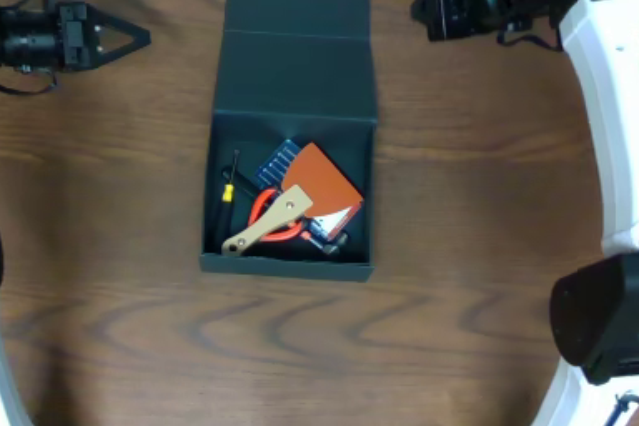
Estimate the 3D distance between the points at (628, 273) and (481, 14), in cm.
29.8
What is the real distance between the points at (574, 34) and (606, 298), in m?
0.185
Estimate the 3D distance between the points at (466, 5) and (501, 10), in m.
0.038
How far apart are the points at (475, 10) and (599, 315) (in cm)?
30.2
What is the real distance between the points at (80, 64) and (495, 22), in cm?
41.5
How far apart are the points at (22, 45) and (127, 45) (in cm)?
11.3
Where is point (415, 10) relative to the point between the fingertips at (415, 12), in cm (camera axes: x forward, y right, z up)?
-0.8, -0.2, 0.0
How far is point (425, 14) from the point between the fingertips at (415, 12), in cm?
1.8
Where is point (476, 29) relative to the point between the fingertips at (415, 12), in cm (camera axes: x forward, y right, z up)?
-8.8, 3.8, -3.8
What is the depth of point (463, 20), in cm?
68.0
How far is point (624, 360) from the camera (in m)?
0.523
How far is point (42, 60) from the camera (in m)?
0.788
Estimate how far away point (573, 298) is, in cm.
52.8
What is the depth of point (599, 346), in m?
0.504
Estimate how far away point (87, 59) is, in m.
0.798
